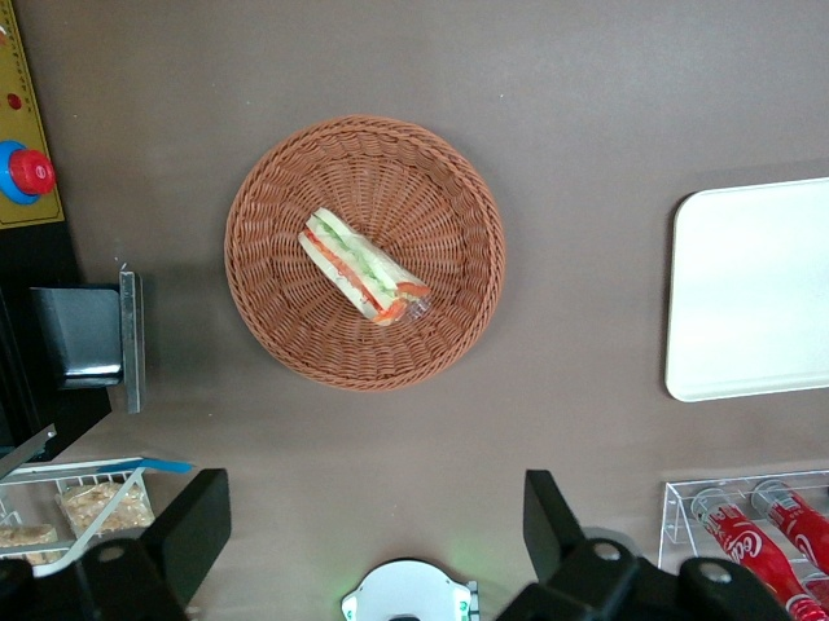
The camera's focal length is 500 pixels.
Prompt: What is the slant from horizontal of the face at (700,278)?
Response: 1°.

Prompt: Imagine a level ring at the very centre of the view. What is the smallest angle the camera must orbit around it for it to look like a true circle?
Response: 18°.

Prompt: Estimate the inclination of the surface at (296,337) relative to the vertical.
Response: 36°.

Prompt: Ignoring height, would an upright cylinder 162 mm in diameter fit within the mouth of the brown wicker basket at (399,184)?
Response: Yep.

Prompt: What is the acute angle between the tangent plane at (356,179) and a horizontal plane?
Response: 2°.

